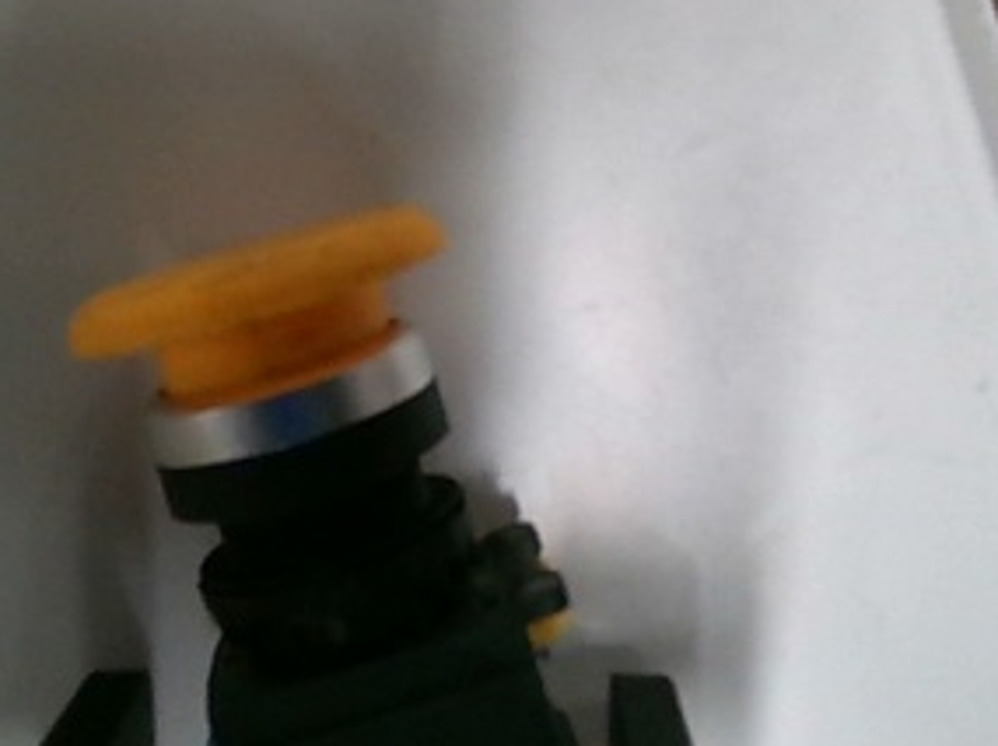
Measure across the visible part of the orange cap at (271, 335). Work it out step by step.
Physical size ≈ 1.5 cm
Opposite edges: (243, 245), (288, 388)
Apparent size = sqrt((288 - 243)^2 + (388 - 245)^2) = 150 px
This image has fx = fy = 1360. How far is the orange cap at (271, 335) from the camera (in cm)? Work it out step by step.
Depth = focal length * physical size / apparent size = 1360 * 1.5 / 150 = 13.6 cm
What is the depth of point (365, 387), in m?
0.133
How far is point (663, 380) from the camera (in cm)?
16.1
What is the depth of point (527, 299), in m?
0.160
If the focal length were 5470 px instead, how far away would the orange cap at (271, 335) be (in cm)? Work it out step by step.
Depth = focal length * physical size / apparent size = 5470 * 1.5 / 150 = 54.7 cm
